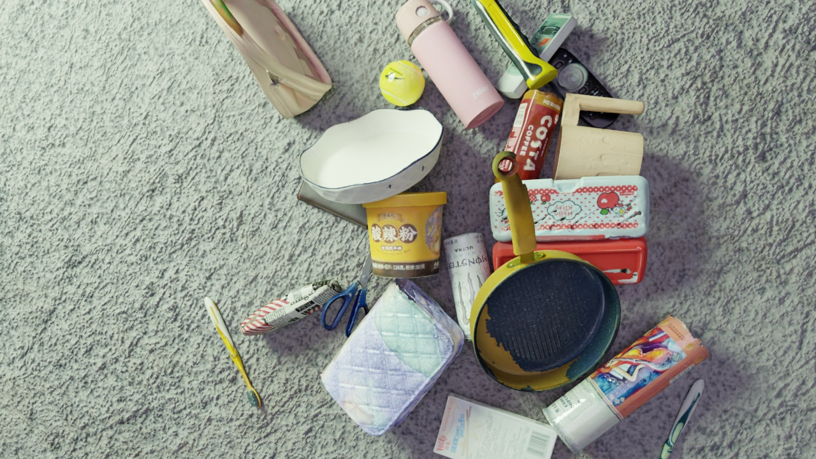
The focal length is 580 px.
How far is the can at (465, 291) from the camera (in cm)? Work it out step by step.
Opposite edges: (452, 236), (470, 340)
True size across the line of sight ≈ 14.7 cm
Apparent size = √((470 − 452)² + (340 − 236)²) = 106 px
Distance from the camera = focal length × true size ÷ apparent size = 580 × 14.7 ÷ 106 = 80.4 cm
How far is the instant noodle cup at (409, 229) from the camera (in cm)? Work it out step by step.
Opposite edges: (405, 193), (405, 277)
True size across the line of sight ≈ 11.8 cm
Apparent size = 277 − 193 = 84 px
Distance from the camera = focal length × true size ÷ apparent size = 580 × 11.8 ÷ 84 = 81.5 cm
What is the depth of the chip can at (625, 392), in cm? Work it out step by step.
Opposite edges: (556, 432), (690, 332)
True size across the line of sight ≈ 22.0 cm
Apparent size = √((690 − 556)² + (432 − 332)²) = 167 px
Distance from the camera = focal length × true size ÷ apparent size = 580 × 22.0 ÷ 167 = 76.4 cm
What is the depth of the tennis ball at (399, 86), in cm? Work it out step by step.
Opposite edges: (402, 60), (402, 107)
True size across the line of sight ≈ 6.8 cm
Apparent size = 107 − 60 = 47 px
Distance from the camera = focal length × true size ÷ apparent size = 580 × 6.8 ÷ 47 = 83.9 cm
